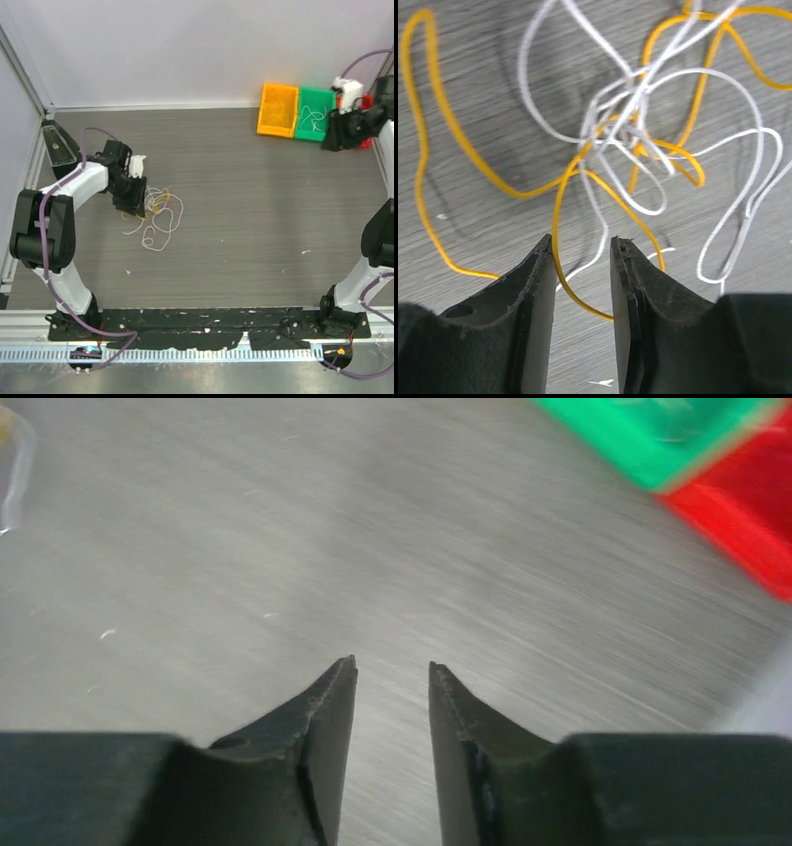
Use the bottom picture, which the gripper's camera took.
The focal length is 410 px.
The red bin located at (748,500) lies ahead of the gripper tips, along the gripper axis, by 16.3 centimeters.
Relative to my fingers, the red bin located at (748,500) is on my right.
